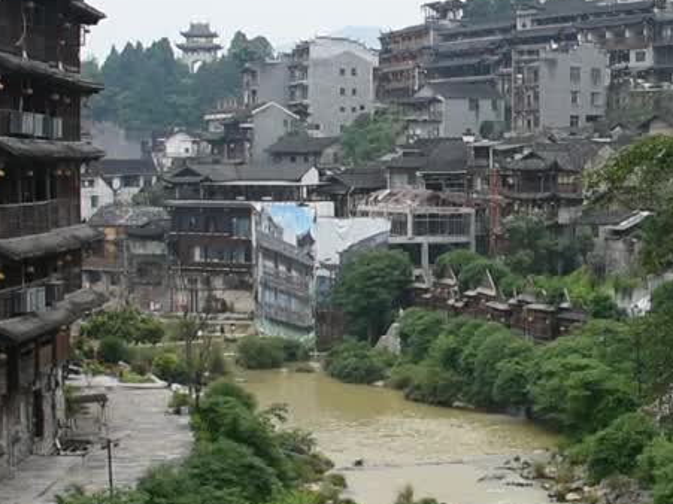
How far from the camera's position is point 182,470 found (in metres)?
32.8

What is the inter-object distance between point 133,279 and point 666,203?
65258 millimetres

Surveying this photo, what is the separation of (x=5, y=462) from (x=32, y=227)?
5.40 m

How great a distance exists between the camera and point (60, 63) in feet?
126

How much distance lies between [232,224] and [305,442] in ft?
116

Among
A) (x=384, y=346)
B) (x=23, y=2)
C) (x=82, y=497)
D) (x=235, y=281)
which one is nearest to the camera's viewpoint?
(x=82, y=497)

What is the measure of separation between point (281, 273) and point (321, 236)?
3763 mm

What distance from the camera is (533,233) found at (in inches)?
2532

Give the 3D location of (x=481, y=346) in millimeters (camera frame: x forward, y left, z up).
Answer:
(55196, -5515, -3633)

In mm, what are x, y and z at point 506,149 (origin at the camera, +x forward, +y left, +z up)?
(69057, -8131, 4909)

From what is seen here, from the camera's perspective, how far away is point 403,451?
4811 centimetres

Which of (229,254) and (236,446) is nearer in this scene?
(236,446)

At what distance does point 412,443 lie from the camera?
162 ft

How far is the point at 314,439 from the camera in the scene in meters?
49.8

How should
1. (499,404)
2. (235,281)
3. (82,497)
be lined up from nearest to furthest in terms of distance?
(82,497), (499,404), (235,281)

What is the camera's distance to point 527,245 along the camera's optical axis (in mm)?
64572

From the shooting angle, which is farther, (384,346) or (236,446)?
(384,346)

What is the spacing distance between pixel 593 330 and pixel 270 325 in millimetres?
26364

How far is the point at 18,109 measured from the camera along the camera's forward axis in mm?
35135

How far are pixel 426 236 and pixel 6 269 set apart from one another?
3725 centimetres

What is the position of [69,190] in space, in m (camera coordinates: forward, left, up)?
(40.16, 6.99, 1.67)

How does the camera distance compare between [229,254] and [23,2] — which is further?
[229,254]

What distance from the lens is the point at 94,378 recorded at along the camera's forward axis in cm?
5259
